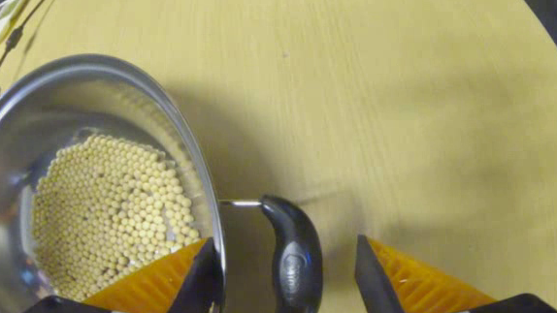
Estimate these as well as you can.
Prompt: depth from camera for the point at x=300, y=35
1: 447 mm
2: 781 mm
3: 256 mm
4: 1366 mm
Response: 3

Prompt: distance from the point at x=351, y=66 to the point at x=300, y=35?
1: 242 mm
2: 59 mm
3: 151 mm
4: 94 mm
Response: 2

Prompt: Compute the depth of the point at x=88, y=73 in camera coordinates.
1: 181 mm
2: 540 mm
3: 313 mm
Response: 1

